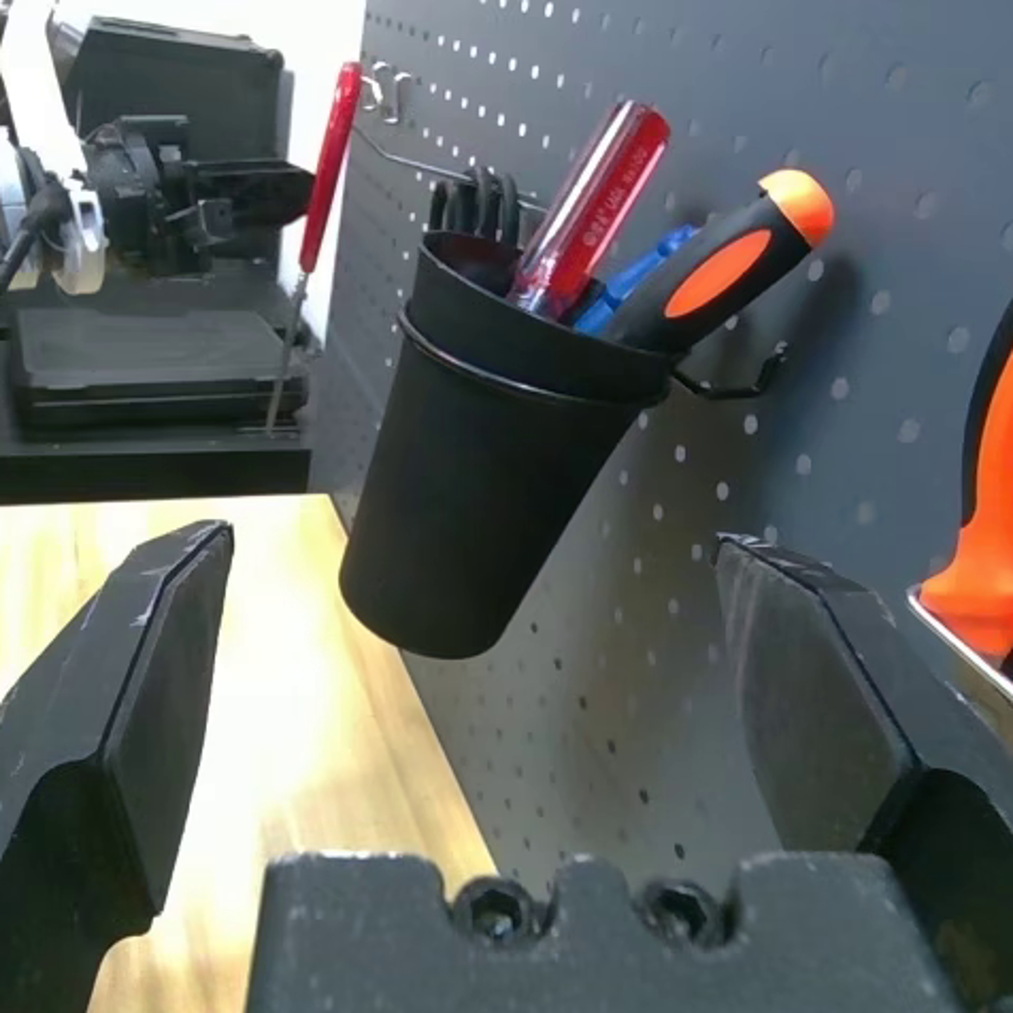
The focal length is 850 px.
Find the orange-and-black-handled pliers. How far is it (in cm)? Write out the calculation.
Pixel: (743, 254)
Edges: (694, 239), (746, 304)
Span in pixels = √((746 - 694)² + (304 - 239)²) = 83 px
Actual span ≈ 2.1 cm
Distance from the camera = focal length · actual span / span in pixels = 850 · 2.1 / 83 = 21.5 cm
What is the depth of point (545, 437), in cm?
22.4
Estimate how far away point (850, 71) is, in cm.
22.0
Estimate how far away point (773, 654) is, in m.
0.103
